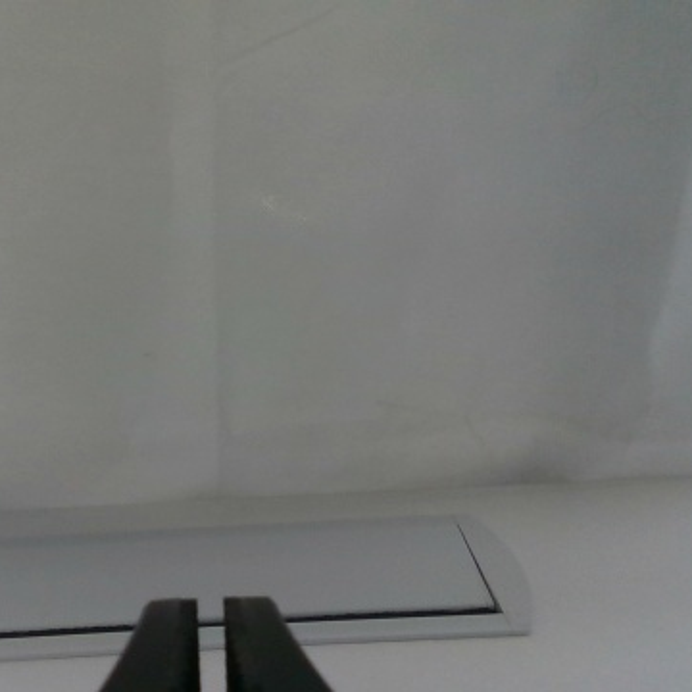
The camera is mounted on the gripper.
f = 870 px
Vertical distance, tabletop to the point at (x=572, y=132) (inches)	9.1
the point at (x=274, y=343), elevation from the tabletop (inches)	4.4
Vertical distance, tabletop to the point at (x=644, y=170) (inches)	8.1
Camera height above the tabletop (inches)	11.2
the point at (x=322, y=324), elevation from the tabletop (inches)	4.8
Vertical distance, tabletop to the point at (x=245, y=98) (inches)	10.4
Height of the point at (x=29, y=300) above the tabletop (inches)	5.9
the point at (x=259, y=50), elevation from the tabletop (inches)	11.4
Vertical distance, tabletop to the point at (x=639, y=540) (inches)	0.0
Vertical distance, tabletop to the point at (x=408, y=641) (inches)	0.0
